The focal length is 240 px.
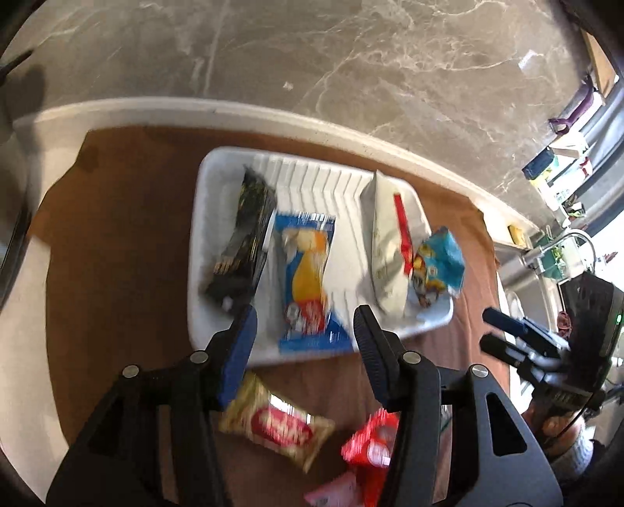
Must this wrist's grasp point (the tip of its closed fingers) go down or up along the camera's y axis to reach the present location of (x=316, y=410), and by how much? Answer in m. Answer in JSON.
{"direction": "down", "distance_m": 0.097}

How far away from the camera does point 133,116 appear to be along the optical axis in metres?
0.19

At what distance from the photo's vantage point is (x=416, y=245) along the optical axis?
10.26 inches

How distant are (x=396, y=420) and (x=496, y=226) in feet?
2.11

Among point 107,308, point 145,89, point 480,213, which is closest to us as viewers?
point 107,308

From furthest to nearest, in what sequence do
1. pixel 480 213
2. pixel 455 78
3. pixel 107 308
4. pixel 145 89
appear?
pixel 480 213 > pixel 455 78 > pixel 145 89 > pixel 107 308

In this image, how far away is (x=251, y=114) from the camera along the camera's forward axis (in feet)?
0.76

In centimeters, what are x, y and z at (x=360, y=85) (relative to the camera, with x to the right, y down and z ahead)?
(6.2, -18.6, 21.7)

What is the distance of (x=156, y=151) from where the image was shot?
199 millimetres

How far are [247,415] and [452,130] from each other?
1.374 feet

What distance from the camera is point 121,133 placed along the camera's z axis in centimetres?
18.6

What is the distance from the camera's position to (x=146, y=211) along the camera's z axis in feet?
0.59

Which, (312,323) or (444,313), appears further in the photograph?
(444,313)

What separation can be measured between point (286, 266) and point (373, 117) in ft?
0.71

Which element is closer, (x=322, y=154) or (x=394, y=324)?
(x=394, y=324)

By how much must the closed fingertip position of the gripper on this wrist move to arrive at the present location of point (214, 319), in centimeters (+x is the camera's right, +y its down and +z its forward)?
(-6.3, 1.3, 2.8)

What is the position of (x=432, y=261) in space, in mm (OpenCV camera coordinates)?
(133, 9, 226)

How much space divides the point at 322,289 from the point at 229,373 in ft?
0.39

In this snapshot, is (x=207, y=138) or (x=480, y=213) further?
(x=480, y=213)

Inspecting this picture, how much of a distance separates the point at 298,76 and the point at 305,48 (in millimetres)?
34

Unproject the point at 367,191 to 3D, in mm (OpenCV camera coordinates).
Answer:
(81, -78, 298)

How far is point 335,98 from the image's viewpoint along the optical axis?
0.23 m

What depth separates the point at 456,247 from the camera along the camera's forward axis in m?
0.22

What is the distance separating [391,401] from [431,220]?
35.3cm

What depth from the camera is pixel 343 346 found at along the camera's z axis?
0.576 feet

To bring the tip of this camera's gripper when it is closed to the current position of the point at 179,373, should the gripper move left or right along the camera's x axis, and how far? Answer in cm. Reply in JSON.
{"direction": "left", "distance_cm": 4.1}

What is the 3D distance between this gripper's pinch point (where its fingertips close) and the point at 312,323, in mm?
46
